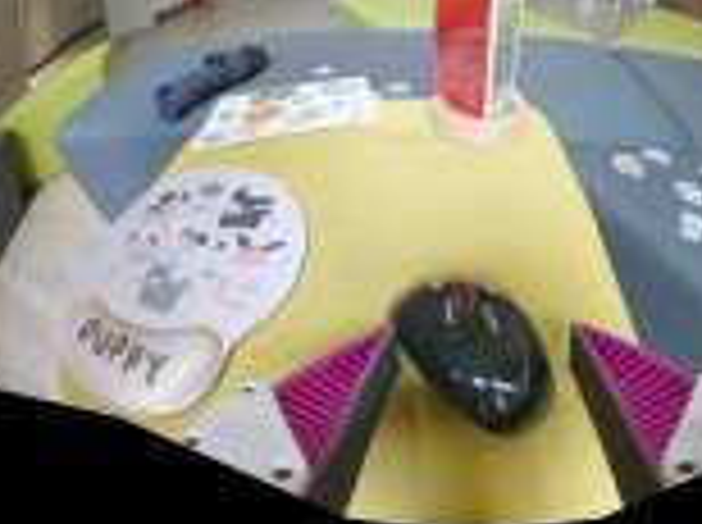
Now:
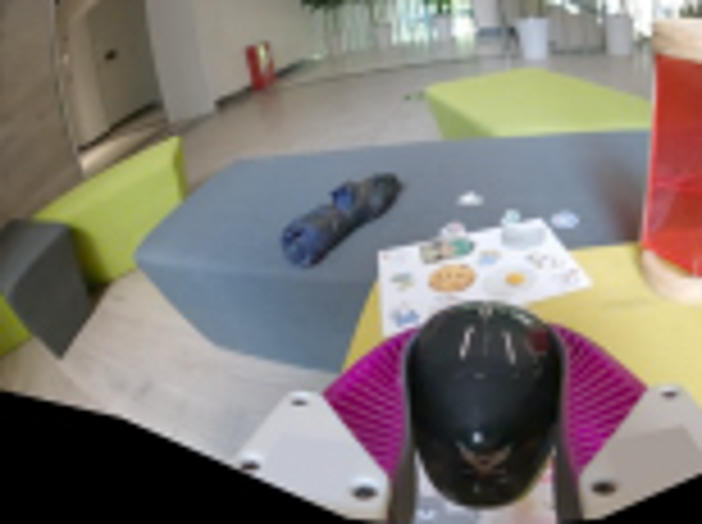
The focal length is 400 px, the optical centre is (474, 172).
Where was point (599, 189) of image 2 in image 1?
hidden
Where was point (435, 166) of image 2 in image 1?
[307, 48]
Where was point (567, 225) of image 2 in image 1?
[398, 91]
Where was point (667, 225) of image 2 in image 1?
[448, 63]
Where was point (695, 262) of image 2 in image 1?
[471, 101]
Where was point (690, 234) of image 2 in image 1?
[465, 70]
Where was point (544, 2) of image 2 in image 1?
out of view
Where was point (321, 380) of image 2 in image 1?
hidden
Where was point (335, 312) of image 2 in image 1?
hidden
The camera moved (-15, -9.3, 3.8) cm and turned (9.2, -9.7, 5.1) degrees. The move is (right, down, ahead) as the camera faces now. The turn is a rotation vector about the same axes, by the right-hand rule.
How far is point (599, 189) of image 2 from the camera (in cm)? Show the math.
Match in image 1: hidden, so can't triangulate
Depth ≈ 63.6 cm
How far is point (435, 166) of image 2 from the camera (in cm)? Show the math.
Match in image 1: (307, 48)
Lens distortion: too large to triangulate
Depth ≈ 79.1 cm
